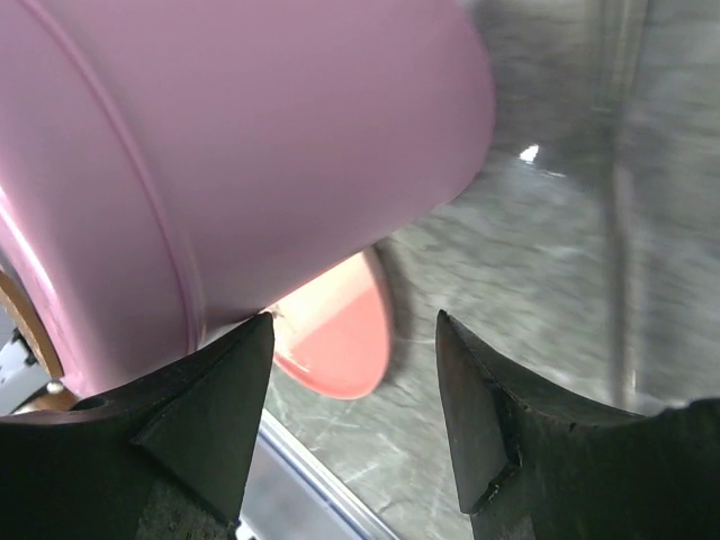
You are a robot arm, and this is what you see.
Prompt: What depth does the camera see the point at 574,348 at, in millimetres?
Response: 200 mm

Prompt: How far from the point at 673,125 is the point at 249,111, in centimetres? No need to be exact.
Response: 13 cm

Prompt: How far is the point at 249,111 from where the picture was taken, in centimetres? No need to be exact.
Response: 10 cm

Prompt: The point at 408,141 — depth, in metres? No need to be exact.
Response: 0.13 m

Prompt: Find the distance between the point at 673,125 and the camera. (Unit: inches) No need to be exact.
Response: 5 in

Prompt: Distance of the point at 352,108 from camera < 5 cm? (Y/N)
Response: N

